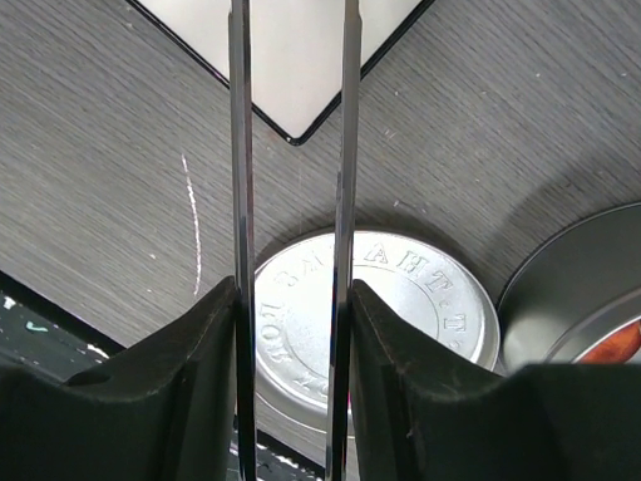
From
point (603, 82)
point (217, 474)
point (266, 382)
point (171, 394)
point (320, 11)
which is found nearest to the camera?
point (171, 394)

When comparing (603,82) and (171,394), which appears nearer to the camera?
(171,394)

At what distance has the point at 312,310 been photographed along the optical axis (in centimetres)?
26.3

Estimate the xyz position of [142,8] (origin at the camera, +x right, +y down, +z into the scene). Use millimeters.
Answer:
(-67, -87, 180)

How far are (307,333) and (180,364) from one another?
0.634 feet

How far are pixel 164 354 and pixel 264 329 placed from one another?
188 millimetres

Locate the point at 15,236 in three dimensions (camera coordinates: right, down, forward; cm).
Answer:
(-16.4, -0.2, 25.7)

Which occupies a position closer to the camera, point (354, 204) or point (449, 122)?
point (449, 122)

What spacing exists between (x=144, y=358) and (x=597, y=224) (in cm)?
21.0

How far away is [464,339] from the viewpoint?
264mm

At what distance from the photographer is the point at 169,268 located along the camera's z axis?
0.259 meters

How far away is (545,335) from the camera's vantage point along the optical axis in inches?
8.16

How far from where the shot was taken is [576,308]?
198 mm

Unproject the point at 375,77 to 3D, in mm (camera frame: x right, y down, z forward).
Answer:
(23, -68, 204)

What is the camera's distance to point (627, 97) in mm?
201

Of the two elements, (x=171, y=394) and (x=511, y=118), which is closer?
(x=171, y=394)

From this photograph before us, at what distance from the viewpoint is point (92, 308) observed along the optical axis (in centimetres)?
27.7

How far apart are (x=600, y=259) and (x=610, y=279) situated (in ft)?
0.046

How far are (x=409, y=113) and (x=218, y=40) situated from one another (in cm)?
8.4

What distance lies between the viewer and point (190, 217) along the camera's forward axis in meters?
0.243

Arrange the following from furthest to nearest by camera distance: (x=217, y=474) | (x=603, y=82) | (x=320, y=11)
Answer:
(x=603, y=82)
(x=320, y=11)
(x=217, y=474)

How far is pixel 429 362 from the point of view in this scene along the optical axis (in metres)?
0.084
